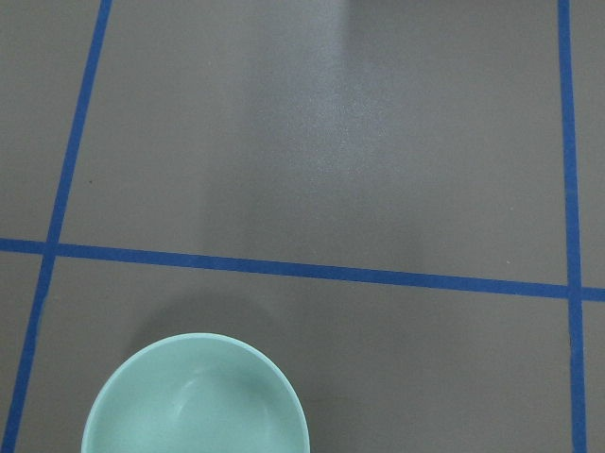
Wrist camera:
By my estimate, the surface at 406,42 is 37 centimeters from the camera.
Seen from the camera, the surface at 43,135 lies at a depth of 36 centimeters.
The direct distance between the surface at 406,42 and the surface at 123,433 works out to 37 centimeters.
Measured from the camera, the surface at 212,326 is 33 centimeters away.
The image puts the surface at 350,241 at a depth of 34 centimeters.
